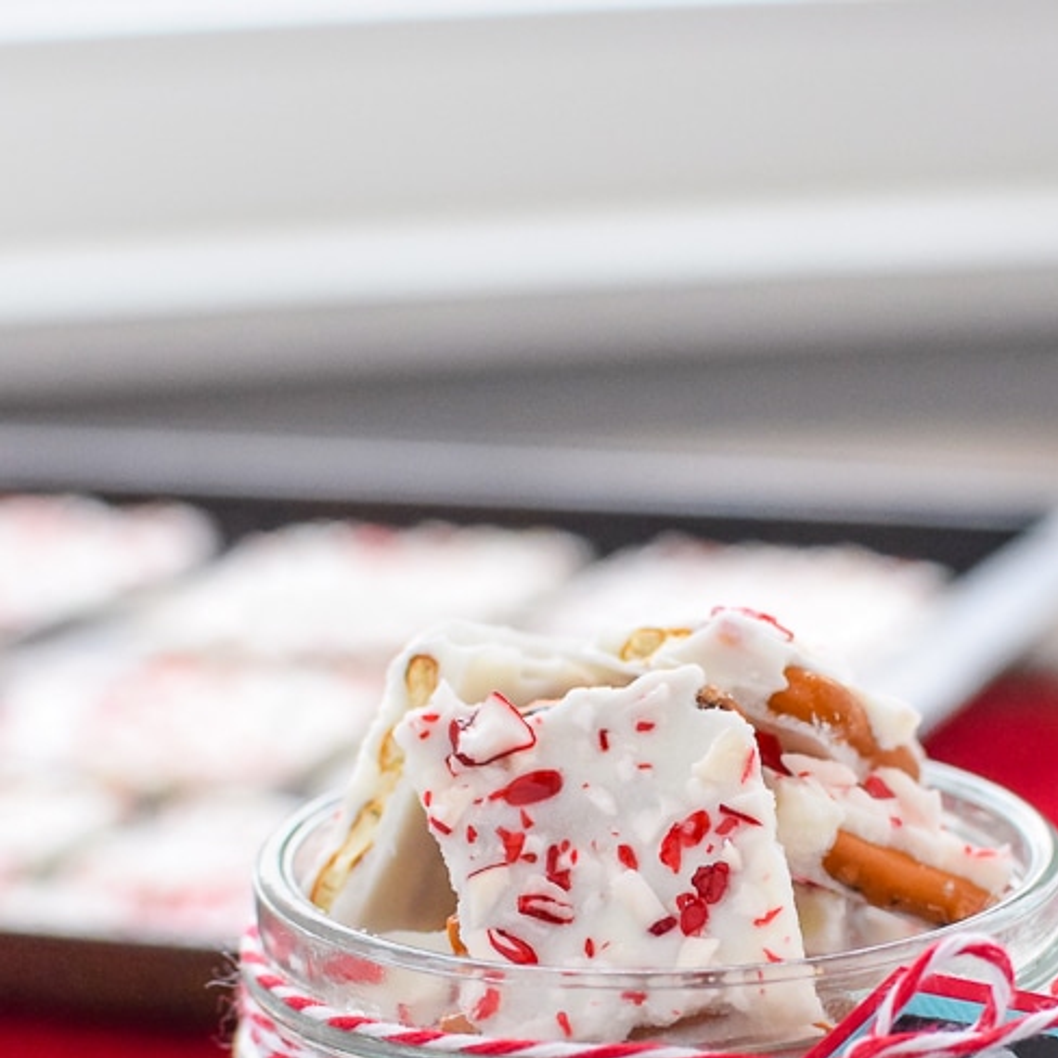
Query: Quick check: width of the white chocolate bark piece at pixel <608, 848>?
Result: 34 mm.
